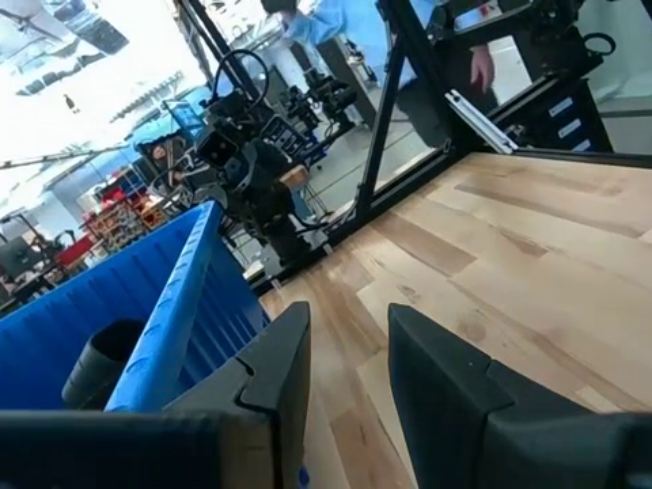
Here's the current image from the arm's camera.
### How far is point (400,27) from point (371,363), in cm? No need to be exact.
~55 centimetres

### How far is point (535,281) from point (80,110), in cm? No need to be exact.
~529 centimetres

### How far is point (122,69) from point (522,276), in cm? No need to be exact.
~521 centimetres

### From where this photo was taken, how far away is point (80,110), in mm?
~4626 millimetres

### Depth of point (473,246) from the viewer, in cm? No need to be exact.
~51 centimetres

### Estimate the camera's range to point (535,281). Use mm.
~400 millimetres

